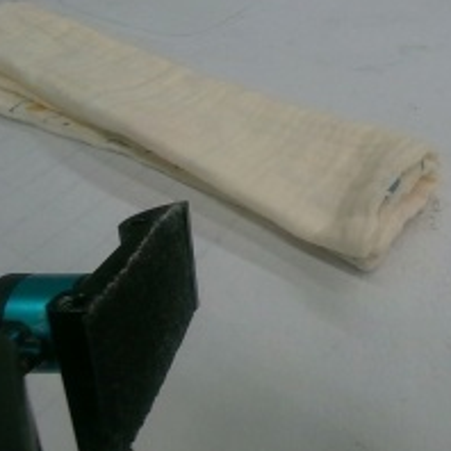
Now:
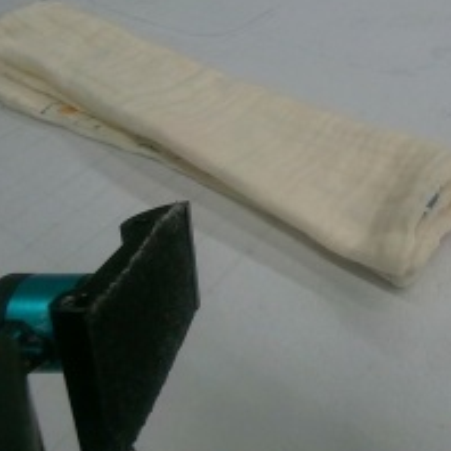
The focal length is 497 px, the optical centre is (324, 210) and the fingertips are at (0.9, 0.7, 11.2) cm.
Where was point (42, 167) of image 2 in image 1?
[10, 164]
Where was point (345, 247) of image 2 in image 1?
[310, 232]
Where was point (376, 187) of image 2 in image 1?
[342, 176]
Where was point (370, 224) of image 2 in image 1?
[335, 210]
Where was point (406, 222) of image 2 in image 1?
[368, 206]
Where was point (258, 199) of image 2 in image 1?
[226, 189]
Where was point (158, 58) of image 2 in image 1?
[128, 56]
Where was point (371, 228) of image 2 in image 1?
[336, 214]
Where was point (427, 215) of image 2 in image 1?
[388, 199]
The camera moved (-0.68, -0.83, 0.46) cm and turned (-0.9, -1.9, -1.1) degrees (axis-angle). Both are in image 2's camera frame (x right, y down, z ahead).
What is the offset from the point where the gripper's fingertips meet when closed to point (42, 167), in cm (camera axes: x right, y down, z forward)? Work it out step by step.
Same point in image 1: (10, 164)
Lens distortion: small
Corrected for the turn = (10, 164) rotated by (0.9, 1.9, 1.1) degrees = (33, 151)
Disparity in y = 151 - 167 = -16 px
Pixels from centre = 151 - 210 = -59 px
Depth = (focal length * move down - pixels from centre * move ahead) / disparity = (497 * (-0.83) - (-59) * 0.46) / (-16) = (-412.51 - (-27.14)) / (-16) = -385.37 / (-16) = 24.1 cm
Right of the camera = (x - centre x) * depth / focal length = (42 - 324) * 24.1 / 497 = -13.7 cm
Down from the camera = (y - centre y) * depth / focal length = (167 - 210) * 24.1 / 497 = -2.1 cm
Offset = (right, down, depth) - fingertips = (-13.7, -2.1, 24.1) - (0.9, 0.7, 11.2) = (-14.6, -2.8, 12.9) cm
Would closing now pinch that exact spot? no
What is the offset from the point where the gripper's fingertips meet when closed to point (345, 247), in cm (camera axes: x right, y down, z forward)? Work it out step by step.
Same point in image 1: (310, 232)
Lens distortion: small
Corrected for the turn = (310, 232) rotated by (0.9, 1.9, 1.1) degrees = (326, 224)
Disparity in y = 224 - 247 = -23 px
Pixels from centre = 224 - 210 = 14 px
Depth = (focal length * move down - pixels from centre * move ahead) / disparity = (497 * (-0.83) - 14 * 0.46) / (-23) = (-412.51 - 6.44) / (-23) = -418.95 / (-23) = 18.2 cm
Right of the camera = (x - centre x) * depth / focal length = (345 - 324) * 18.2 / 497 = 0.8 cm
Down from the camera = (y - centre y) * depth / focal length = (247 - 210) * 18.2 / 497 = 1.4 cm
Offset = (right, down, depth) - fingertips = (0.8, 1.4, 18.2) - (0.9, 0.7, 11.2) = (-0.1, 0.7, 7.0) cm
Would closing now pinch that exact spot? no
